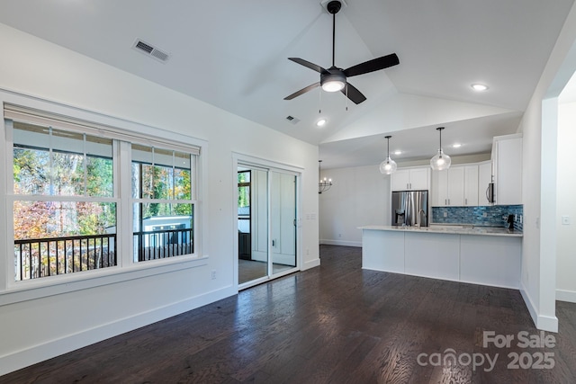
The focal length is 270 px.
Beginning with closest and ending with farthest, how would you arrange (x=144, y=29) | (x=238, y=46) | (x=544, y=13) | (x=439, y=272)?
1. (x=544, y=13)
2. (x=144, y=29)
3. (x=238, y=46)
4. (x=439, y=272)

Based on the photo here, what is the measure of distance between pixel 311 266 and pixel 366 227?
1.45 meters

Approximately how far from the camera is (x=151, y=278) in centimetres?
318

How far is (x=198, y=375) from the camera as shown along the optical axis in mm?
2205

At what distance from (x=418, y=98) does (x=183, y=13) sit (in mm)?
4052

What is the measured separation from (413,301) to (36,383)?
13.4ft

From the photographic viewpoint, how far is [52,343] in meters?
2.44

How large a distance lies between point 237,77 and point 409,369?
11.8 ft

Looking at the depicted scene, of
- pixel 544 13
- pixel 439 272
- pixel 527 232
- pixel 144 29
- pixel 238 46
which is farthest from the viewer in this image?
pixel 439 272

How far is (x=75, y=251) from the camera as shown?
8.96ft

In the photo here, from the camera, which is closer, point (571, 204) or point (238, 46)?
point (238, 46)

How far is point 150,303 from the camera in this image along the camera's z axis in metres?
3.16

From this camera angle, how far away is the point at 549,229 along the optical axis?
2.92 m

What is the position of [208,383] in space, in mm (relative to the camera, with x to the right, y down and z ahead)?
(-611, 1471, 2105)

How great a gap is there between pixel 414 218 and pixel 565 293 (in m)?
3.59

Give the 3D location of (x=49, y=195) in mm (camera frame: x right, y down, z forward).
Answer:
(-2198, 33, 2533)

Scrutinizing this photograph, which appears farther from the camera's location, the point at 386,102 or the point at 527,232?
the point at 386,102

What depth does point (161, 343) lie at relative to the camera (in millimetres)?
2727

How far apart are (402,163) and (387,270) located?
13.6 ft

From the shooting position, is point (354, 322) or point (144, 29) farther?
point (354, 322)

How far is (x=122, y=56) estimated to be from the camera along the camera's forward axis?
2793 millimetres

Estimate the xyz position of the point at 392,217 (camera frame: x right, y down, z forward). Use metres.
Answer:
(3.07, 0.74, 8.03)

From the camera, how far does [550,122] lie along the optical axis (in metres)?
2.95
